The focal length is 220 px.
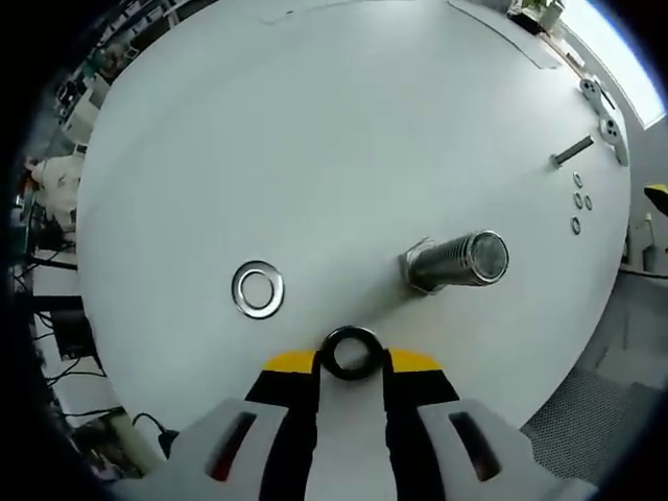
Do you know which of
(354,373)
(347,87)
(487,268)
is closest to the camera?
(487,268)

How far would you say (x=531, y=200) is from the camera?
0.133 metres

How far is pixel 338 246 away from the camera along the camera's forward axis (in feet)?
0.431

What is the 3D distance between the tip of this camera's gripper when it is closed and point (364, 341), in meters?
0.013

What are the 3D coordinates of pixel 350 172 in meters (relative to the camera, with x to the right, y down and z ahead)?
(0.001, -0.052, 0.136)

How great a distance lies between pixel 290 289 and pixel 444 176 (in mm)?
125

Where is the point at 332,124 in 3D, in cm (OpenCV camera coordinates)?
(-1.1, -9.4, 14.1)

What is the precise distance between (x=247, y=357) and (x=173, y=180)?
158mm

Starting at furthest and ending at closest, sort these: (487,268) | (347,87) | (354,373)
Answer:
1. (347,87)
2. (354,373)
3. (487,268)

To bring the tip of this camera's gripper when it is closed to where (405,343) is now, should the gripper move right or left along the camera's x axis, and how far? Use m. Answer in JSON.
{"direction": "right", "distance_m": 0.038}

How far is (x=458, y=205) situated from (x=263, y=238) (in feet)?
0.427

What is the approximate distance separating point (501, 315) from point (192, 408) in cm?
26.0

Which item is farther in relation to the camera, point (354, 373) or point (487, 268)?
point (354, 373)

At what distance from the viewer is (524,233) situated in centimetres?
13.1

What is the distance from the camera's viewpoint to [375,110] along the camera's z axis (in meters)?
0.142

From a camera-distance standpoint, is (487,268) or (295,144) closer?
(487,268)

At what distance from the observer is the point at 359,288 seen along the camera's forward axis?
12.9 cm

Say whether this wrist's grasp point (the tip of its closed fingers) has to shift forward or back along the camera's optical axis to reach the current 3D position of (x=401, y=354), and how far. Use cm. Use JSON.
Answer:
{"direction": "back", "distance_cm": 2.7}

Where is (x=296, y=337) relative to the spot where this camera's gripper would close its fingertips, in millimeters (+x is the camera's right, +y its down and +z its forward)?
(-29, 1, 2)

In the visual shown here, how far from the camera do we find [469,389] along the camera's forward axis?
11.9cm

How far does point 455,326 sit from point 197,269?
0.180 meters

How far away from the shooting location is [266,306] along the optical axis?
0.418 ft

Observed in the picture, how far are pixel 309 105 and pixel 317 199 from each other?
8.3 centimetres

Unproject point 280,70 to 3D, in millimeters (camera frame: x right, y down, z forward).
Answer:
(-65, -176, 150)

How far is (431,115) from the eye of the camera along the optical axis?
142mm

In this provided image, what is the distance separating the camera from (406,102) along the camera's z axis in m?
0.143

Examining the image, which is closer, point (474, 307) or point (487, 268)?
point (487, 268)
